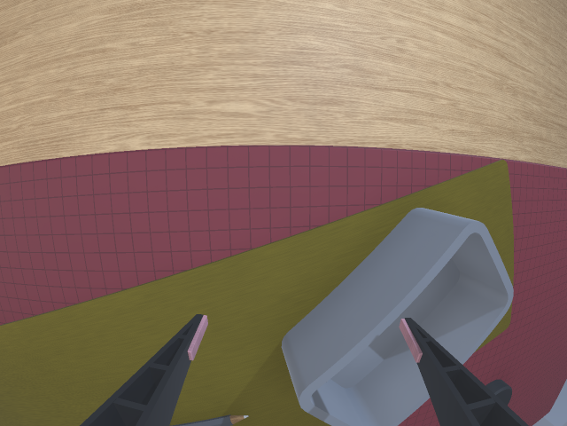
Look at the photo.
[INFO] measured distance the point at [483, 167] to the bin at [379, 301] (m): 0.17
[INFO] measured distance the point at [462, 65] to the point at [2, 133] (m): 2.11
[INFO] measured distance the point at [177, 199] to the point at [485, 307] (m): 0.25
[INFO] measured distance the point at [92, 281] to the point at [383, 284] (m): 0.21
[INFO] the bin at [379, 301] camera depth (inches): 7
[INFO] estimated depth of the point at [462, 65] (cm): 111
